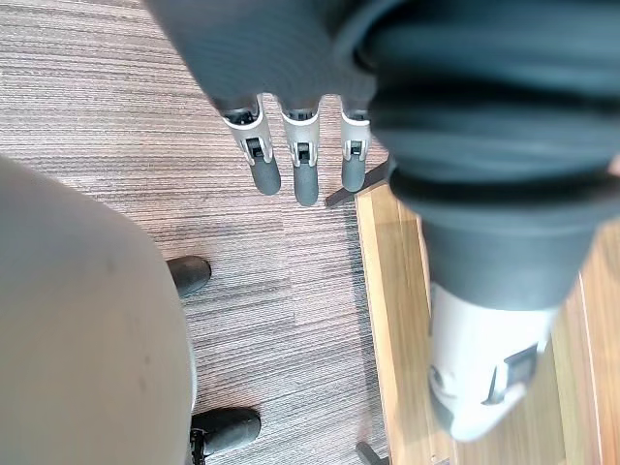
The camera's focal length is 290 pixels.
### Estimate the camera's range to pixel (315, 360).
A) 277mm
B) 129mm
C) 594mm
C

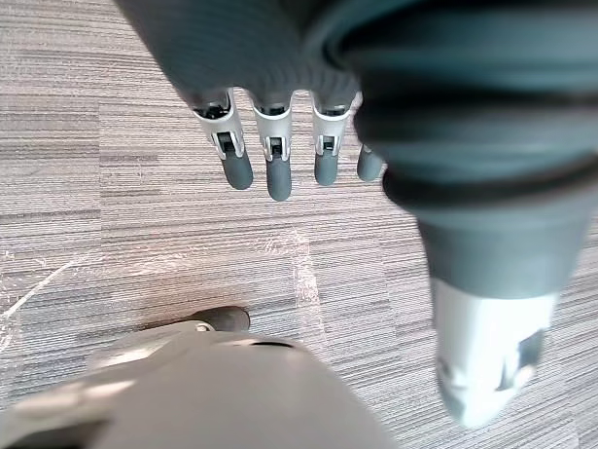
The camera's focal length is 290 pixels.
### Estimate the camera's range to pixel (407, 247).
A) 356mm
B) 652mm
B

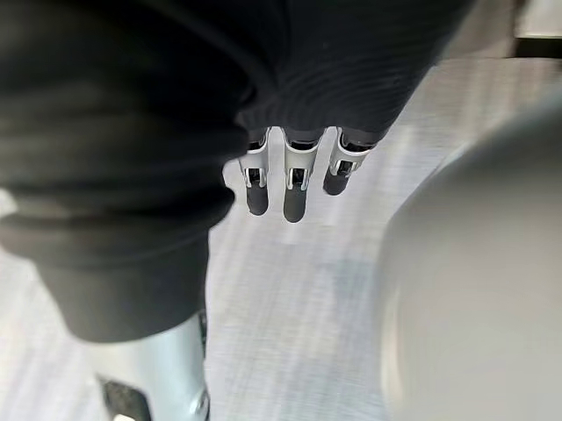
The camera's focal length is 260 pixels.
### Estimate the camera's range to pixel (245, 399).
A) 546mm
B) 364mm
A

